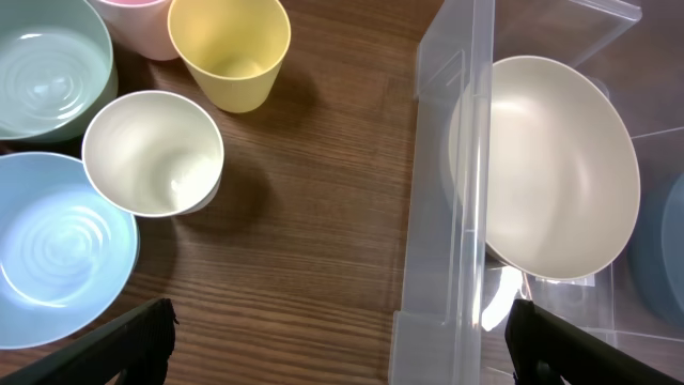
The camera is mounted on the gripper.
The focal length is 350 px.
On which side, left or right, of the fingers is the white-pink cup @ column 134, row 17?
Left.
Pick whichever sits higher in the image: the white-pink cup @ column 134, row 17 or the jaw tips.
In the image, the white-pink cup @ column 134, row 17 appears higher than the jaw tips.
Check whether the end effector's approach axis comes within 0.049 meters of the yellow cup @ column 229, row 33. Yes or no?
no
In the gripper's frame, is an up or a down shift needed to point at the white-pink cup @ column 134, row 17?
In the tool frame, pointing straight at the white-pink cup @ column 134, row 17 requires the gripper to move up.
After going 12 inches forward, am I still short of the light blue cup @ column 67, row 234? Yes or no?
no
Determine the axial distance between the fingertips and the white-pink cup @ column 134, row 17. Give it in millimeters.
182 millimeters forward.
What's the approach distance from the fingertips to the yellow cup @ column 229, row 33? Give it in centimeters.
23.5 centimeters.
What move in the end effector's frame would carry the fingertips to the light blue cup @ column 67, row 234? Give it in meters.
Move the gripper 0.203 meters to the left, 0.067 meters down and 0.144 meters forward.
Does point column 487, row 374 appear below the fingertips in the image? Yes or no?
Yes.
